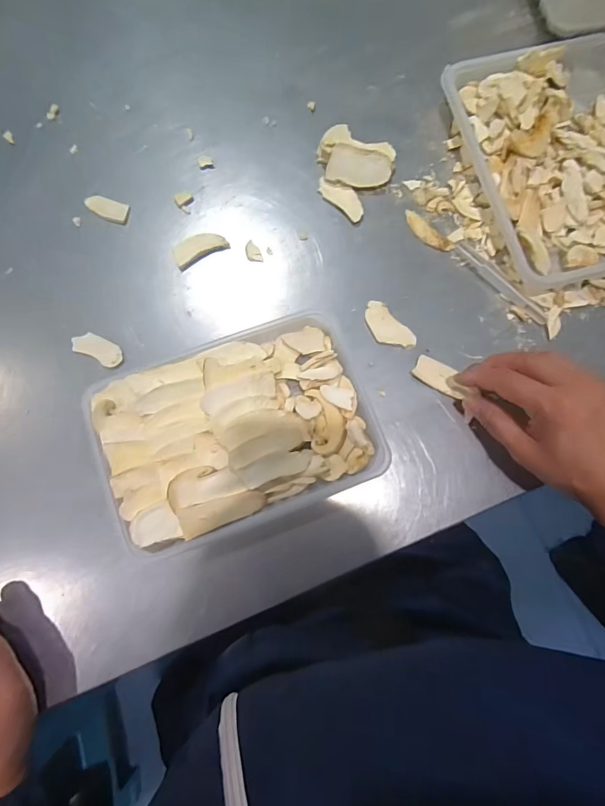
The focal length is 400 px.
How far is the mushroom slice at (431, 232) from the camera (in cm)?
40.2
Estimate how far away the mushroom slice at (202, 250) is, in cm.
39.4
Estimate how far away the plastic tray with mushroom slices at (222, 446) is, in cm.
34.8
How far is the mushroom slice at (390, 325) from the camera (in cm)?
38.3
